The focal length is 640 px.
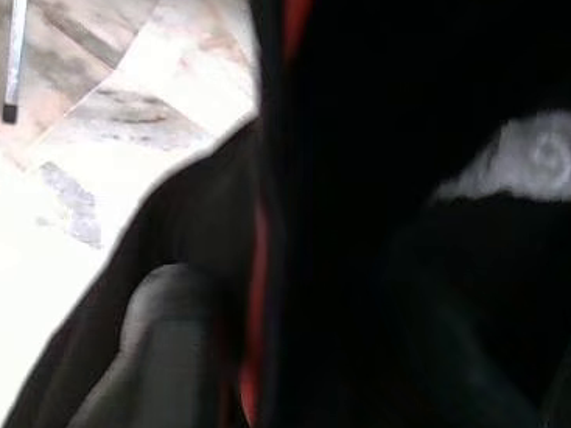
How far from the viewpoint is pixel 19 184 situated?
982 mm

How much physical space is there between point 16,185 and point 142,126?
0.288m

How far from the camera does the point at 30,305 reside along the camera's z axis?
0.855 meters

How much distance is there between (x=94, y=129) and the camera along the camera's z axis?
1129 mm

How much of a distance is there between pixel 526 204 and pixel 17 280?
889 millimetres

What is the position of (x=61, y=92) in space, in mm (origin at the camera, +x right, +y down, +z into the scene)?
(-416, -225, 1156)

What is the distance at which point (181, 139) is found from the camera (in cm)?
120.8

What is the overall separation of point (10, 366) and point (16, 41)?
53.9 cm

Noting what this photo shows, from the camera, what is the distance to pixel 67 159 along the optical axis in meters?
1.058

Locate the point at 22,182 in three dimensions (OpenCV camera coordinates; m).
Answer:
(-0.421, -0.050, 0.983)

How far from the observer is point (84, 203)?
1010 mm

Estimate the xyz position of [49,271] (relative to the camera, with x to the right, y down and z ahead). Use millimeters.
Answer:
(-349, 85, 901)

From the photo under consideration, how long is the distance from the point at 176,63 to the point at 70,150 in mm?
383

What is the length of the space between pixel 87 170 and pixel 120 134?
0.389 ft

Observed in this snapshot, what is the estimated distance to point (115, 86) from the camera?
1.232 meters

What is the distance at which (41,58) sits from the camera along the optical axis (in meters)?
1.194

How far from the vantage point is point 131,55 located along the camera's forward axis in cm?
131.3
